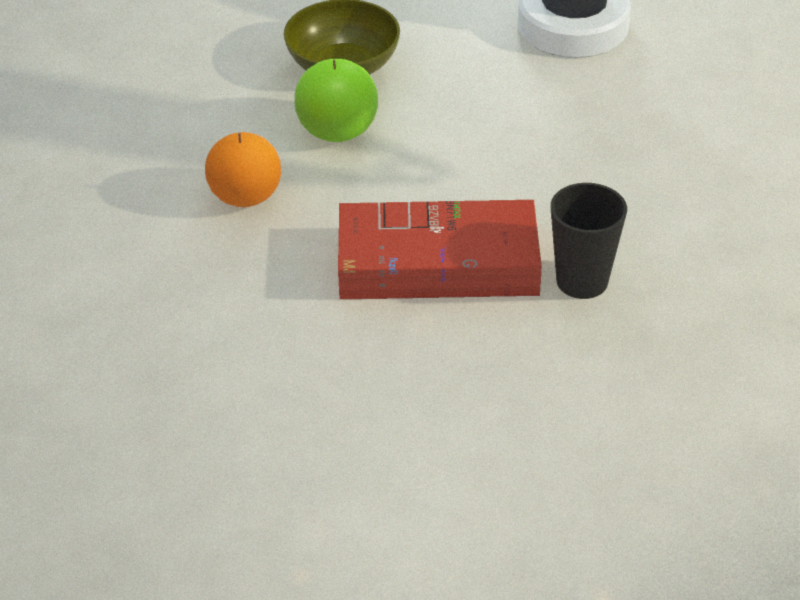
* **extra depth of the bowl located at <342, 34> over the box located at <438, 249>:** 0.3 m
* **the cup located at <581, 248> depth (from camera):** 1.4 m
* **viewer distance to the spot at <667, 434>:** 1.3 m
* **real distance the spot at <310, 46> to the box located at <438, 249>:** 0.4 m
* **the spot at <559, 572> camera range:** 1.2 m
